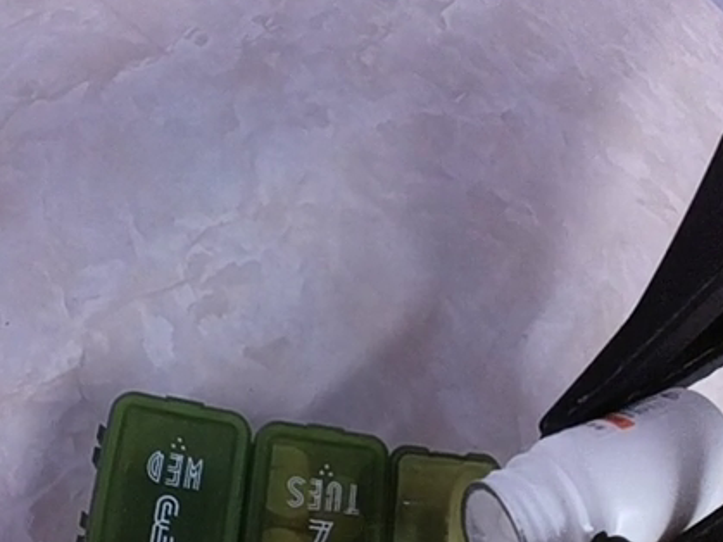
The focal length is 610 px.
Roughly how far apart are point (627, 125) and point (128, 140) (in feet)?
0.711

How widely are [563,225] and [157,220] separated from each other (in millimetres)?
139

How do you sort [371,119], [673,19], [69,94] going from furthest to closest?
[673,19] > [371,119] > [69,94]

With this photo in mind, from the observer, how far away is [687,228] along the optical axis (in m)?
0.110

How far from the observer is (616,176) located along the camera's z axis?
23.9 cm

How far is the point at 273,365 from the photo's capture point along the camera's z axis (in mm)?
151

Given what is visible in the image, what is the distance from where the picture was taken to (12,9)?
0.582ft

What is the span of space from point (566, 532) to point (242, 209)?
11.9cm

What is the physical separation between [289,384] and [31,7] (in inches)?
6.28

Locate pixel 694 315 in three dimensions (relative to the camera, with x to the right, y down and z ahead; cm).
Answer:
(6.5, 0.8, 10.7)

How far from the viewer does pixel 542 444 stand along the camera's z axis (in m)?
0.111

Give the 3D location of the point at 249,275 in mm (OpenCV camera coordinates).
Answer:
(-30, 1, 160)

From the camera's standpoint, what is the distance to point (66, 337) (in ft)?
0.443

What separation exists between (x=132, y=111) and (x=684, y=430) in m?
0.170

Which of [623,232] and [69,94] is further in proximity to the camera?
[623,232]

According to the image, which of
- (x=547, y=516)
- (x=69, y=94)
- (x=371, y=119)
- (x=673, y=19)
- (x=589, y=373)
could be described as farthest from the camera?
(x=673, y=19)

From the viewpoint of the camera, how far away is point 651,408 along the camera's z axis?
114mm

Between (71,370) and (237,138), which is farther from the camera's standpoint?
(237,138)

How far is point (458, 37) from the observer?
247mm

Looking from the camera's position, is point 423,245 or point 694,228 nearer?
point 694,228

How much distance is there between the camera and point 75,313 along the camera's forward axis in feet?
0.455

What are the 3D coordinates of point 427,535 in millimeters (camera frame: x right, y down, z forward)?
(14, 56, 120)

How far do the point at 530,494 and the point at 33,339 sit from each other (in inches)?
4.56
